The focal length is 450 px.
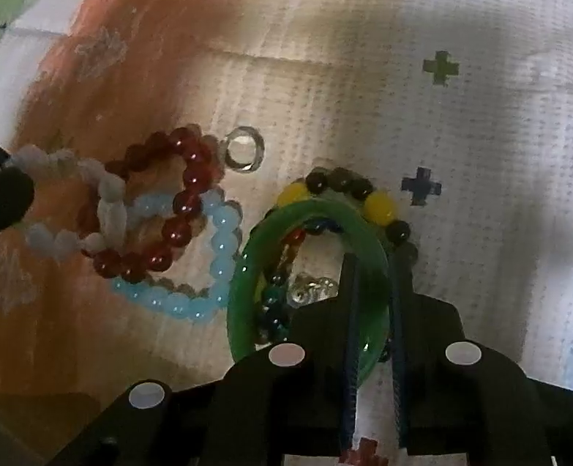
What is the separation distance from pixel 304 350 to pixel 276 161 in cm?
12.5

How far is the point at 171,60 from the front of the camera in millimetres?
223

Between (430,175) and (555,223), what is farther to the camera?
(430,175)

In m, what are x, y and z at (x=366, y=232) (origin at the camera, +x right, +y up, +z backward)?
(0.026, 0.000, -0.147)

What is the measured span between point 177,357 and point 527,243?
0.15 meters

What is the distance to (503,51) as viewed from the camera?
178mm

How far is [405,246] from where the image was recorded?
17.3cm

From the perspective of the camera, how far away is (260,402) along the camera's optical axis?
7.4 cm

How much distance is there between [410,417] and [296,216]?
100mm

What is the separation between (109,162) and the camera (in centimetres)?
21.5

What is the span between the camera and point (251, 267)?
6.51 inches

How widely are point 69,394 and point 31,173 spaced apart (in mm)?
121

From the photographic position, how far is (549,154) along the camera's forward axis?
0.532 feet

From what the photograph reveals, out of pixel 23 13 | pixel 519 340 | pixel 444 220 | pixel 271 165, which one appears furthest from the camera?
pixel 23 13

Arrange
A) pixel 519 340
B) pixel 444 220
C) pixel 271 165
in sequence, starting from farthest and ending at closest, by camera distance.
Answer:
pixel 271 165 > pixel 444 220 > pixel 519 340

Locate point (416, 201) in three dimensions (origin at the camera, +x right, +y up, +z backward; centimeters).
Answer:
(5.2, 1.3, -17.7)

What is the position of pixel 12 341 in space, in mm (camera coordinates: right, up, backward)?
(-148, -62, -204)

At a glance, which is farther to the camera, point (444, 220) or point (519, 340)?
point (444, 220)

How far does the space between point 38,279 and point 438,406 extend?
20.5cm

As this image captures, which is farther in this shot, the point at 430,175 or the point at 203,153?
the point at 203,153

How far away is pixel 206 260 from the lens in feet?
0.64

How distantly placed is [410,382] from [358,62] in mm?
161

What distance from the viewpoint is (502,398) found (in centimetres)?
6.6
